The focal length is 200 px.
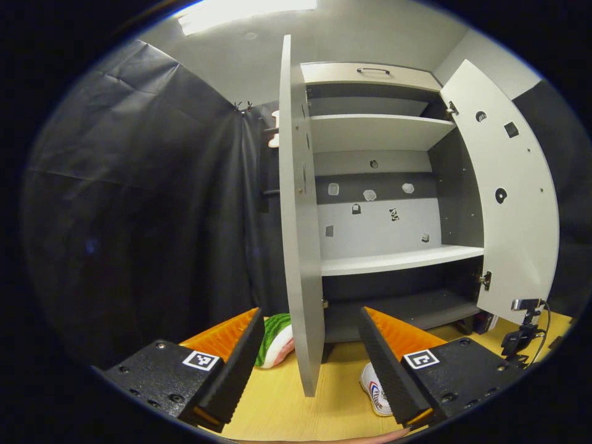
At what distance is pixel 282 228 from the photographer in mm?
173

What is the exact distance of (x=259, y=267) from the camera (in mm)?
939

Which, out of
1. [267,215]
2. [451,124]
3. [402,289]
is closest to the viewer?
[451,124]

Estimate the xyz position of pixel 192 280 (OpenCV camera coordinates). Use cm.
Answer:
(-38.4, 24.1, 62.1)

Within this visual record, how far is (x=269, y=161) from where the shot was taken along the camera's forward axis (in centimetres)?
97.2

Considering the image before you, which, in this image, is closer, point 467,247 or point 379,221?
point 467,247

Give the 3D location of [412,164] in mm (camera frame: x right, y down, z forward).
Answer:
(477, -274, 678)

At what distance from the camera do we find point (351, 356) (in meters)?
0.444

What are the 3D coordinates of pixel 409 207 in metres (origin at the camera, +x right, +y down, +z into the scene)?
(0.442, -0.066, 0.680)

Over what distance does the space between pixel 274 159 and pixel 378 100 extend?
0.601 metres

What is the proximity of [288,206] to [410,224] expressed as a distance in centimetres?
67.3

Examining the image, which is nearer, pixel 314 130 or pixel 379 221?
pixel 314 130

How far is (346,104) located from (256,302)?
1102mm

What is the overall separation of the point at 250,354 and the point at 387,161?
0.807 m

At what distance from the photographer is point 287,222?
7.05 inches

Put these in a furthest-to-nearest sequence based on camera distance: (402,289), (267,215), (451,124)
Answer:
(267,215)
(402,289)
(451,124)

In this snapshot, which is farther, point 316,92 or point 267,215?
point 267,215

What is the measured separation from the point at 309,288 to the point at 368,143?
65.0cm

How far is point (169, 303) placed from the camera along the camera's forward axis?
1.605 ft

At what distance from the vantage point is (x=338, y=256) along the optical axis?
2.361 feet

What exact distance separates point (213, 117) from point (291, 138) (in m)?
0.878

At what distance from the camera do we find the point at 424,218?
2.191ft

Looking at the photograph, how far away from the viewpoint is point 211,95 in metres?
0.739
